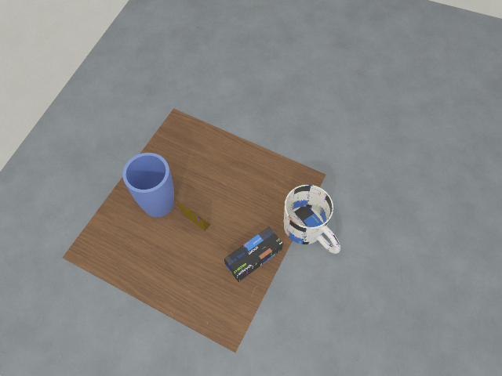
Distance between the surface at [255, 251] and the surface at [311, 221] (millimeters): 117
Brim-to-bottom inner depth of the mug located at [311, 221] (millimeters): 71
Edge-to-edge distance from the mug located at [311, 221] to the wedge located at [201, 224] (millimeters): 121
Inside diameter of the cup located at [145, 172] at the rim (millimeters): 60
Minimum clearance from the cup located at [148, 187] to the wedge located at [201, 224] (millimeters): 10
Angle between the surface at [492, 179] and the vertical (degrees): 90
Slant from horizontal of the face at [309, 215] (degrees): 0
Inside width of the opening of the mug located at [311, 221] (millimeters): 71
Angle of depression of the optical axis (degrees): 62
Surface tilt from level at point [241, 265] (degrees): 0
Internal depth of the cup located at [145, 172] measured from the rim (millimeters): 102
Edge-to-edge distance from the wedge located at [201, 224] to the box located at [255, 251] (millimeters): 67
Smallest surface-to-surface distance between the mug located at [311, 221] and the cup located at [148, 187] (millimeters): 179
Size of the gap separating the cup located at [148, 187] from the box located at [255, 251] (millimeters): 129
